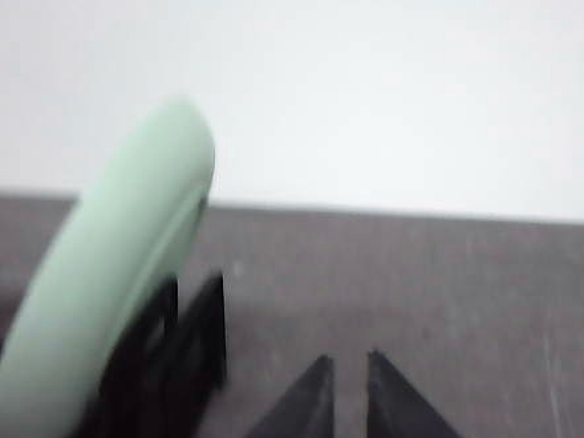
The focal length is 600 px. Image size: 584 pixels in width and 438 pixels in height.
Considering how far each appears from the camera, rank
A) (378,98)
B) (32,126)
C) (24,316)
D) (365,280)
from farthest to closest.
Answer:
(32,126) > (378,98) > (365,280) > (24,316)

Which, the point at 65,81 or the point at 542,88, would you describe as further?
the point at 65,81

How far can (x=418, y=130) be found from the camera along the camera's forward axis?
0.711 m

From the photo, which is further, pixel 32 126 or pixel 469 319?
pixel 32 126

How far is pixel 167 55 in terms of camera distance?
72.1 cm

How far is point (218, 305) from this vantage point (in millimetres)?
383

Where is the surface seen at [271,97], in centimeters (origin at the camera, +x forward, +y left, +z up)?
(72.2, 2.4, 14.4)

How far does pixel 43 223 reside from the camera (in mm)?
682

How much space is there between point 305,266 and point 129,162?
342 millimetres

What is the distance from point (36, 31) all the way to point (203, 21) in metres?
0.196

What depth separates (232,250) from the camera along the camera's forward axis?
0.625m

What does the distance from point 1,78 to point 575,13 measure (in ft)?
2.188

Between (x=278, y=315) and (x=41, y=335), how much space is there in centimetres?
27.2

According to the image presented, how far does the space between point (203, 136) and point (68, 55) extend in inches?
19.50

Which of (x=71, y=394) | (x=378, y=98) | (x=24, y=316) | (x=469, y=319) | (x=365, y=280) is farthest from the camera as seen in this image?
(x=378, y=98)

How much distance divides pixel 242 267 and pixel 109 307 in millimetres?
333

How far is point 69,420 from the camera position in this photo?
278 millimetres

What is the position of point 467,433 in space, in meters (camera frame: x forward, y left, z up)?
(0.356, -0.107, -0.131)

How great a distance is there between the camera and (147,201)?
0.864 feet

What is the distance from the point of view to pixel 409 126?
71.0cm

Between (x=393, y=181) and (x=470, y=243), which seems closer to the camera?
(x=470, y=243)

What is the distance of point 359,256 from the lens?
24.02 inches

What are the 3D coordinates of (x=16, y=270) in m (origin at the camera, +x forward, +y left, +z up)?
(0.573, 0.248, -0.047)
